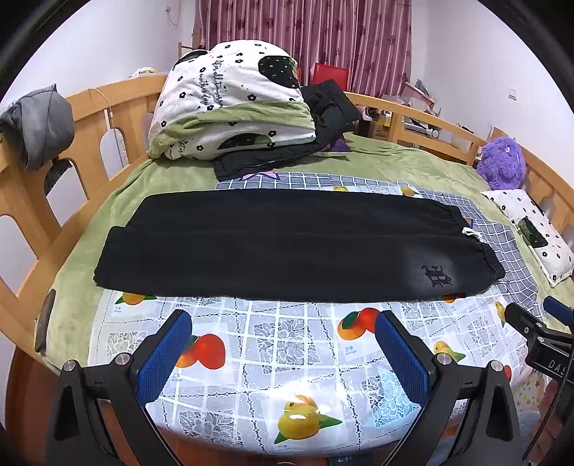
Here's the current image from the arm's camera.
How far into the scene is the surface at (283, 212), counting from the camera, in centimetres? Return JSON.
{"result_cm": 48.7}
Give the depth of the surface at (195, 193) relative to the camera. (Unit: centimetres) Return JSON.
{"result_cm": 52.8}
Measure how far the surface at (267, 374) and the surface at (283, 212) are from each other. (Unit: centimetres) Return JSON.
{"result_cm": 33.8}
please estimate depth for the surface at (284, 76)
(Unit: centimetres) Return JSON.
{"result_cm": 57.0}
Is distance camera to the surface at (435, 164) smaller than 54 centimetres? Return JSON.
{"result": false}
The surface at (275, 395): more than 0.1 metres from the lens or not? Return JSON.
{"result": true}
